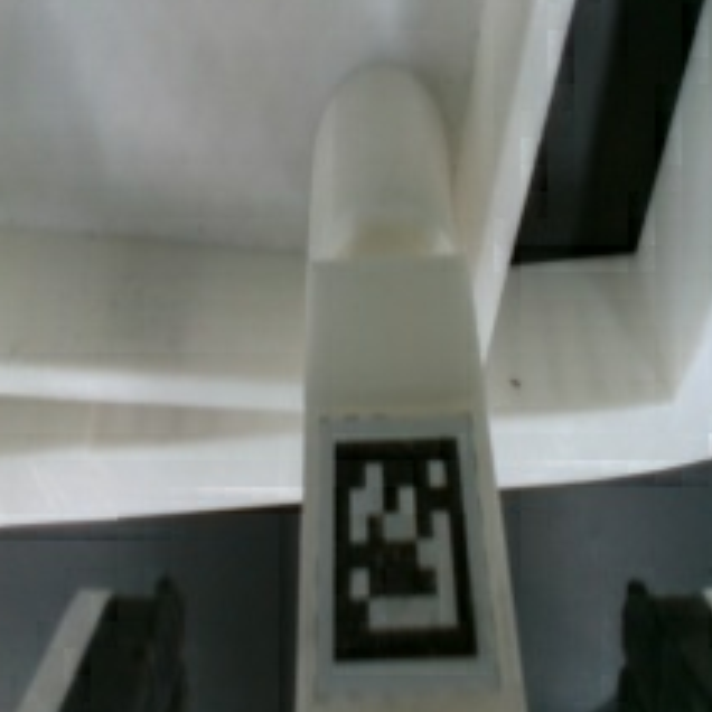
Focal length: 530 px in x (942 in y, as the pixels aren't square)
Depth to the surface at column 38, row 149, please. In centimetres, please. 12.8
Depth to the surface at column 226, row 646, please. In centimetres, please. 27.7
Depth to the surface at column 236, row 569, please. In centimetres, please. 23.9
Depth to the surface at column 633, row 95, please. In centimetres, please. 12.6
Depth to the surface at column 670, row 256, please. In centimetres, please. 13.3
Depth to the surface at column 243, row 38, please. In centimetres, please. 11.5
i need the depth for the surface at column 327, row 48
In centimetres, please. 11.6
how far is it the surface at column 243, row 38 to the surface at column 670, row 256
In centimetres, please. 10.8
